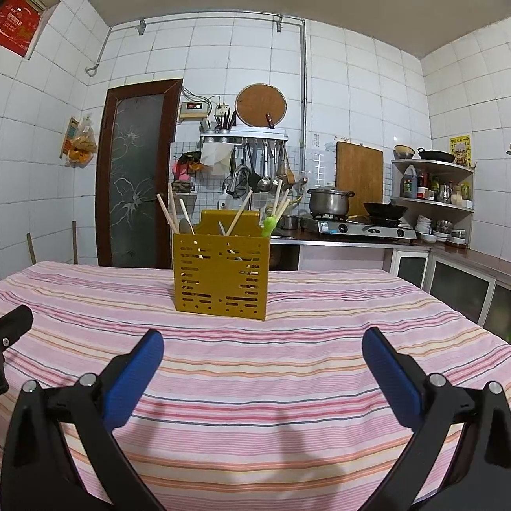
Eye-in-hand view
- Suppose the green-handled utensil located at column 269, row 226 is centered in the frame; which way should the camera turn to center the wok located at column 384, row 210 instead, left or right?
A. right
B. left
- A
- If you cut the photo vertically between the green-handled utensil located at column 269, row 226 and the wok located at column 384, row 210, would the wok located at column 384, row 210 be on the right-hand piece?
A. no
B. yes
- B
